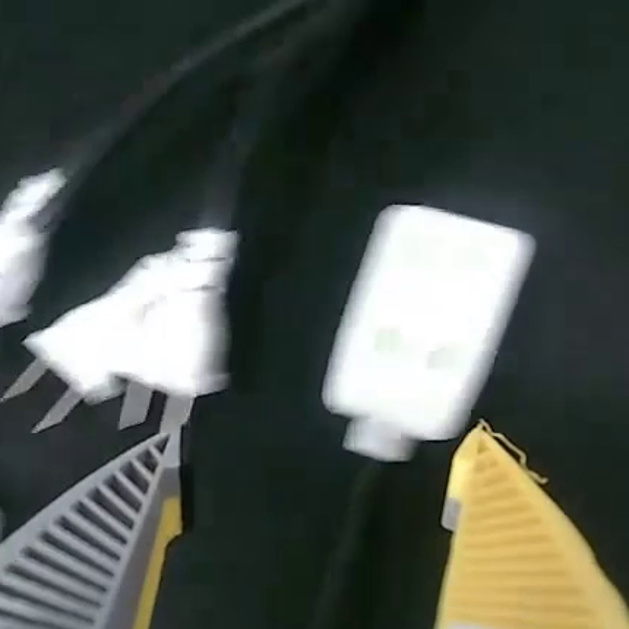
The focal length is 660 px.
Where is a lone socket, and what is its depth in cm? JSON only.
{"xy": [427, 321], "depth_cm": 14.8}
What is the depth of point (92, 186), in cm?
19.5
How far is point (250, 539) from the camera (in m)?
0.169
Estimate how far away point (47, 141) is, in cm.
20.1
